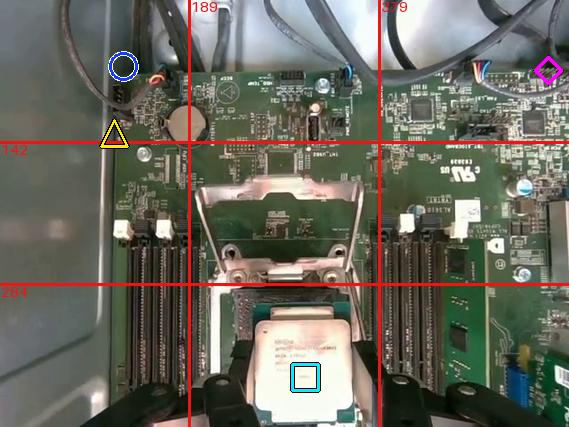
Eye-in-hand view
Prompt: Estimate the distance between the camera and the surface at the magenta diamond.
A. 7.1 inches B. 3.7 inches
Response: A

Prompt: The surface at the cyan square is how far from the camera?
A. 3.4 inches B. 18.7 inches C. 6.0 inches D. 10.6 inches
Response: C

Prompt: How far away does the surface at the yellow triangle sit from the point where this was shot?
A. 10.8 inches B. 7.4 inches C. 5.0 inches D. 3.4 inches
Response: B

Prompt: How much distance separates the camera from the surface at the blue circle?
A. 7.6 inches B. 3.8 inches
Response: A

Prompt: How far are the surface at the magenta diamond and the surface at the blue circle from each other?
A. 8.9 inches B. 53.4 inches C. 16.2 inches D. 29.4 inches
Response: A

